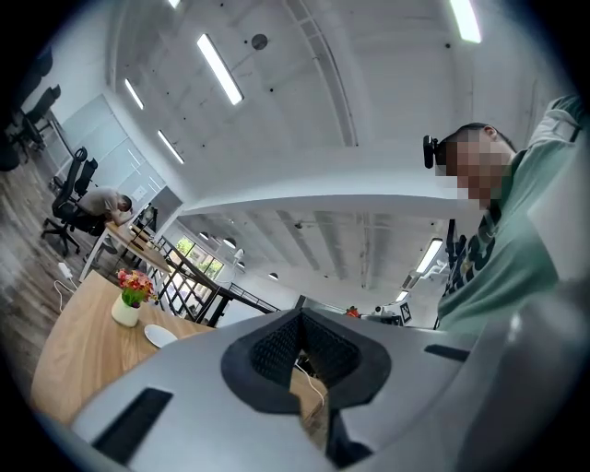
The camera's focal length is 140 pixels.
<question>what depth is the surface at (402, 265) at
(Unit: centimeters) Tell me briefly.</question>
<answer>Depth: 337 centimeters.</answer>
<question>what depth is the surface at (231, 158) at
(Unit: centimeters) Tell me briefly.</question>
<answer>Depth: 327 centimeters.</answer>
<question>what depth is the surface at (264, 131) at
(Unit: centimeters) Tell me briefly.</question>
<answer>Depth: 235 centimeters.</answer>
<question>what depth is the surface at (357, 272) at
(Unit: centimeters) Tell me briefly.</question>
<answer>Depth: 502 centimeters.</answer>
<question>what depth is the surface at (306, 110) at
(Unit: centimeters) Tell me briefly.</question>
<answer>Depth: 176 centimeters.</answer>
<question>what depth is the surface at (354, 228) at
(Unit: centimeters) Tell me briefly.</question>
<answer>Depth: 340 centimeters.</answer>
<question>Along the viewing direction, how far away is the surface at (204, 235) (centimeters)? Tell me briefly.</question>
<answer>I'd estimate 575 centimeters.</answer>
